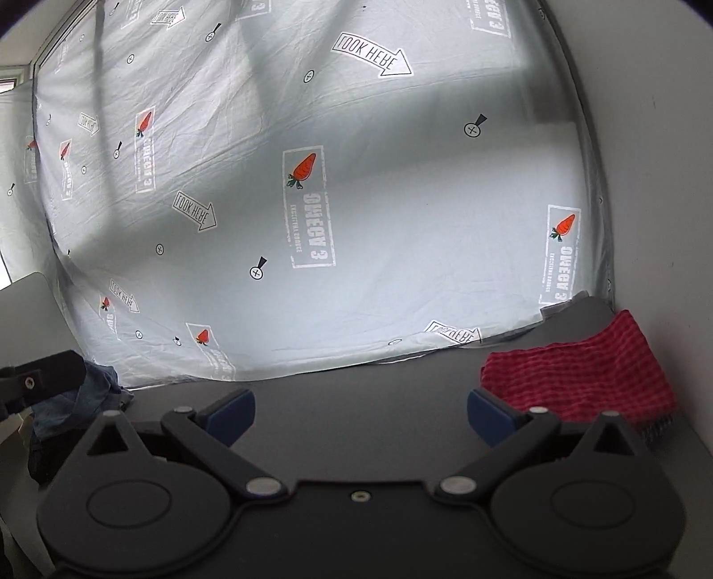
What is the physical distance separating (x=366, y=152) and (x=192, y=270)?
0.472m

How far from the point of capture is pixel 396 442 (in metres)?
0.505

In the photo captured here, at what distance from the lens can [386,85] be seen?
0.479 metres

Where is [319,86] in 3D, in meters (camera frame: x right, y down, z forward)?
(-0.078, -0.400, 0.494)

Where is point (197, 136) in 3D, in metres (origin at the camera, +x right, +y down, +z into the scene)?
(-0.366, -0.382, 0.595)

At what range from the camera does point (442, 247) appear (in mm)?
597

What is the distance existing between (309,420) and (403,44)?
73.1cm

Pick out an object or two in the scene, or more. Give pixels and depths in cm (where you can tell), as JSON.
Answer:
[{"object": "folded red checked cloth", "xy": [584, 374], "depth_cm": 40.4}, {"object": "white wall", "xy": [660, 178]}]

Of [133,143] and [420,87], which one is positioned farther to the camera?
[133,143]

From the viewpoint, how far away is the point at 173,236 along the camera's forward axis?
68.2cm

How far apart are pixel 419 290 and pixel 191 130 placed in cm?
61.6

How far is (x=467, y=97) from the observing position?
48.3 cm

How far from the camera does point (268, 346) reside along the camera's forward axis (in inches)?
29.66

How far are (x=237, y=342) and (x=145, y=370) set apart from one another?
0.511m

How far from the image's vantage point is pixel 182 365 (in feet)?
2.914

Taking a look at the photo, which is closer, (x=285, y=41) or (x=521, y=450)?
(x=521, y=450)

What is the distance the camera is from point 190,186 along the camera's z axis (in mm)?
635

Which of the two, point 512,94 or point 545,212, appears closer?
point 512,94
